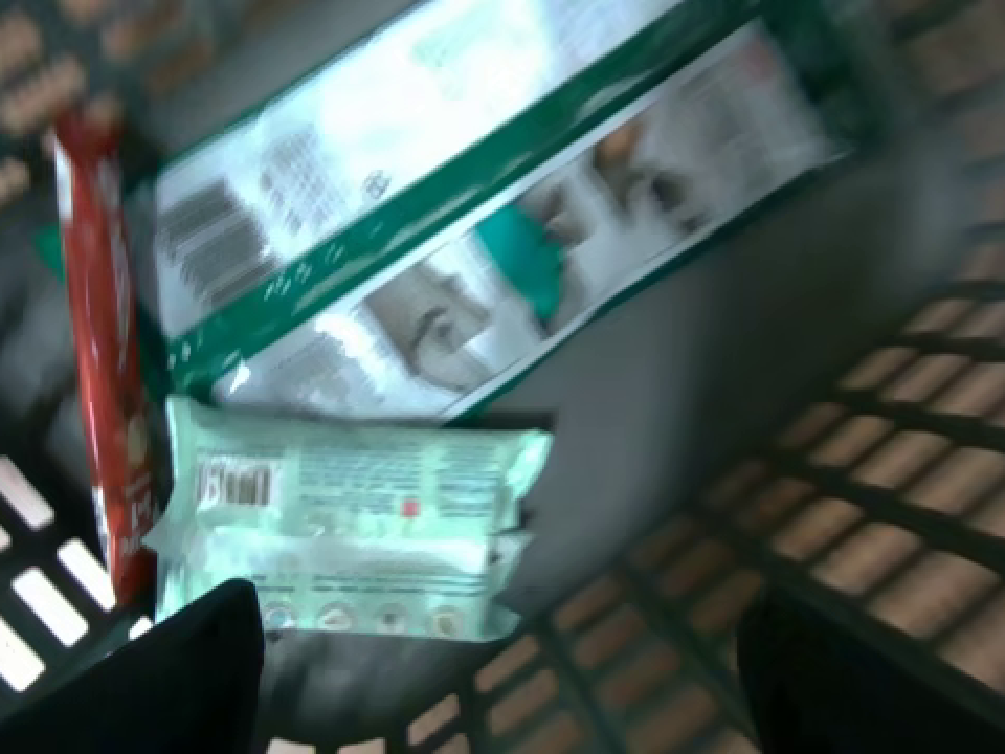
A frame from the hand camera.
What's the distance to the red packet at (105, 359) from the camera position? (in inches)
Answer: 9.0 in.
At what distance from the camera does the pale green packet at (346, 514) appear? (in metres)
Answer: 0.246 m.
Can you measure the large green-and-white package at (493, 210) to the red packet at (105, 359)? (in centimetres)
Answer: 14.6 cm.
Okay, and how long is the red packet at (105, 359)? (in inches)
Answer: 6.7 in.
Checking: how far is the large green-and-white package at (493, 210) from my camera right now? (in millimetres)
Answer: 260 mm.
